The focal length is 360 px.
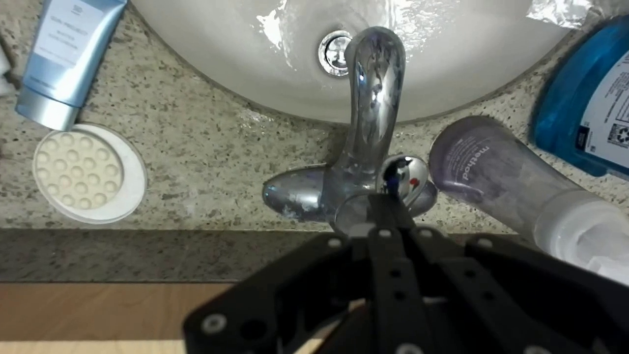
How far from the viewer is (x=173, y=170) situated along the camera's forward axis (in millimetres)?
315

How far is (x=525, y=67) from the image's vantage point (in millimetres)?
311

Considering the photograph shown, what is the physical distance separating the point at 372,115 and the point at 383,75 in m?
0.03

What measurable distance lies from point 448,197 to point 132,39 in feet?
1.00

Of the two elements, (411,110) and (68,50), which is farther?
(411,110)

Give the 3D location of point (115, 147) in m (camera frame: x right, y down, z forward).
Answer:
(-0.169, -0.025, 0.302)

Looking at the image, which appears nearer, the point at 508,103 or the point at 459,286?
the point at 459,286

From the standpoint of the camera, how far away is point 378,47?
0.767 ft

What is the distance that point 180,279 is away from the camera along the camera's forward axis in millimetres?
271

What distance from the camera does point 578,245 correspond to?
190 mm

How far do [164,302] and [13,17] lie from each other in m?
0.24

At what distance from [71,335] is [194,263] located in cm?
9.1

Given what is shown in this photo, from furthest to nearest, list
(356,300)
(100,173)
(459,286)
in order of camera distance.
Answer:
(100,173) > (356,300) > (459,286)

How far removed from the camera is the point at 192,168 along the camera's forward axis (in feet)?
1.03

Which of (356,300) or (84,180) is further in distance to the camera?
(84,180)

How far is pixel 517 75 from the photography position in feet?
1.03

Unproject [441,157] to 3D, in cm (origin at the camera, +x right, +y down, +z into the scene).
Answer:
(10.8, -1.8, 31.7)

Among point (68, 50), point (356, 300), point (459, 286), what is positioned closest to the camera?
point (459, 286)

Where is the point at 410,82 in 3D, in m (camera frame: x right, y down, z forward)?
(0.080, -0.082, 0.313)

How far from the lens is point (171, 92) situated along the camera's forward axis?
0.966 feet

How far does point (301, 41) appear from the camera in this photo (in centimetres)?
29.5

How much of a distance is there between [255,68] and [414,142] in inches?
6.02

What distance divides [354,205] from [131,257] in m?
0.19
